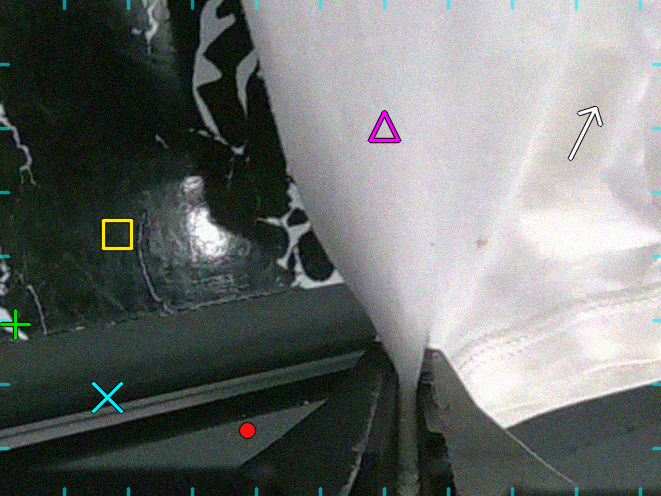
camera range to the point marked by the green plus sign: 19.1 cm.
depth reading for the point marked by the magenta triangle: 14.8 cm.
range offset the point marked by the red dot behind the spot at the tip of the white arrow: 4.6 cm.
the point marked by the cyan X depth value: 20.9 cm.
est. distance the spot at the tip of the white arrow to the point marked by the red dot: 14.5 cm.
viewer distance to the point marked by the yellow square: 18.9 cm.
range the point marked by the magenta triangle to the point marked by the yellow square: 8.1 cm.
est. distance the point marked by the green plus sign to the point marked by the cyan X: 3.4 cm.
